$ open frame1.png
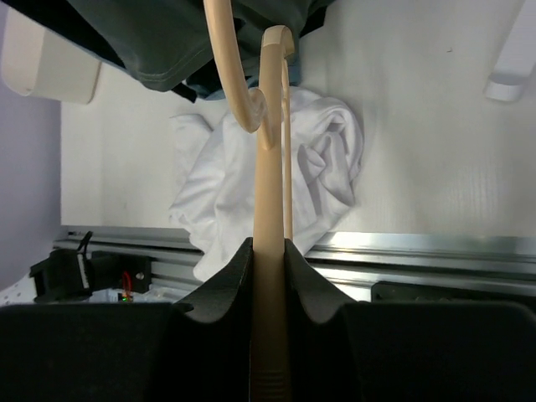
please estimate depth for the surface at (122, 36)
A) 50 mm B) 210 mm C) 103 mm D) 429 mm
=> B
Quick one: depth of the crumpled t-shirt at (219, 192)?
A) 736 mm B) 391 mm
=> B
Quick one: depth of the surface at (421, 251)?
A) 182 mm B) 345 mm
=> B
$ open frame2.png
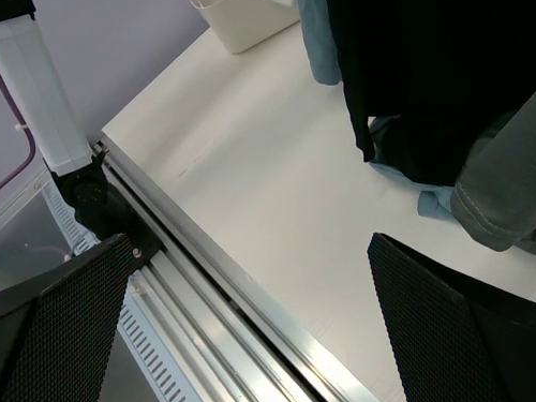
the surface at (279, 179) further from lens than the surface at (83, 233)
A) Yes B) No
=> B
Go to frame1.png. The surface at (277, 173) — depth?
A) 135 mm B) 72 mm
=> A
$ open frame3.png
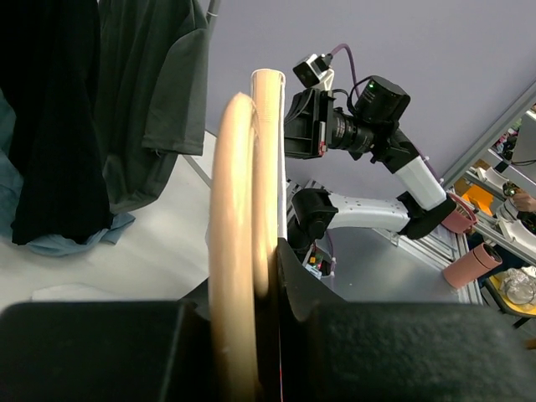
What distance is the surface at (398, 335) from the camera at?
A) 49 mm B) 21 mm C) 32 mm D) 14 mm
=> C
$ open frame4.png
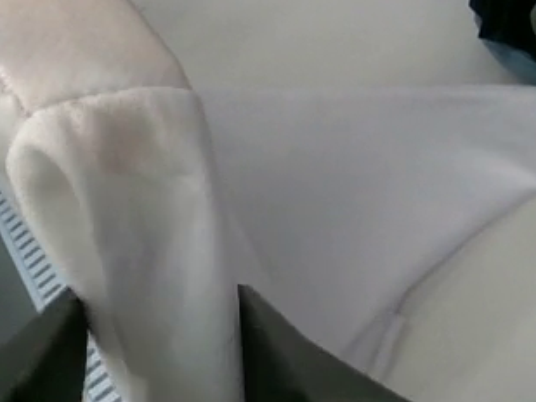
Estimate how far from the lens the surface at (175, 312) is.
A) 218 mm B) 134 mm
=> B
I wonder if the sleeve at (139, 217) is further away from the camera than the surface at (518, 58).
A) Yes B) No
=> B
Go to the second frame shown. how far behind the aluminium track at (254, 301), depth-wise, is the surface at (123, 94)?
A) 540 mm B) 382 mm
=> B
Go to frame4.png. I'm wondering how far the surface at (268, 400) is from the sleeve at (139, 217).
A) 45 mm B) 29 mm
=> A
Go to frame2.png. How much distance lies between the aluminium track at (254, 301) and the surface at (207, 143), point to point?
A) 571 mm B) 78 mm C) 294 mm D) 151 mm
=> C
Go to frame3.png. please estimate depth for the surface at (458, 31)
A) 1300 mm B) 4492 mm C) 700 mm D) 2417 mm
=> C
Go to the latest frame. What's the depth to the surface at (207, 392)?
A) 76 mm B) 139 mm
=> B
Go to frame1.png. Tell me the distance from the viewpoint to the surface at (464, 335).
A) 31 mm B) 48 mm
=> A
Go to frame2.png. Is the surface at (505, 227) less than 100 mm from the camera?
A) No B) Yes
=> A
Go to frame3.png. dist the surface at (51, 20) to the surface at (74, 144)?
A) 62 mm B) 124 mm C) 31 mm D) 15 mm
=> B
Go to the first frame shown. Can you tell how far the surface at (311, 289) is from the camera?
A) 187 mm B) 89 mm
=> B
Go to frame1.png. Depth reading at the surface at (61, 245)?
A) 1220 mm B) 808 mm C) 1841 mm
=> B
